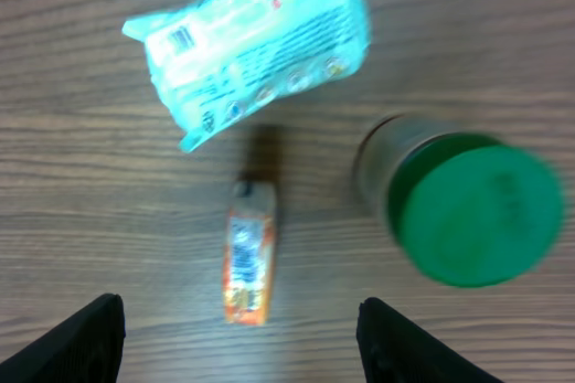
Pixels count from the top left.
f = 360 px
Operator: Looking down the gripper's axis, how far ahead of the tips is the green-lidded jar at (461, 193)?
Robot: Estimated 57 mm.
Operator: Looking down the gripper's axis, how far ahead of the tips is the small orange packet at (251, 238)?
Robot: Estimated 87 mm.
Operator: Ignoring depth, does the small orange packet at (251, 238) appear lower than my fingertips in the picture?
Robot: No.
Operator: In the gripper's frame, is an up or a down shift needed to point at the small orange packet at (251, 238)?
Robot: Go down.
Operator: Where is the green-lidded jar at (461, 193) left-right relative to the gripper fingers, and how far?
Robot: 87 mm right, approximately.
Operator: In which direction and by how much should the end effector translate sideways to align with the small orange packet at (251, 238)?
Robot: From here, 3 mm right.
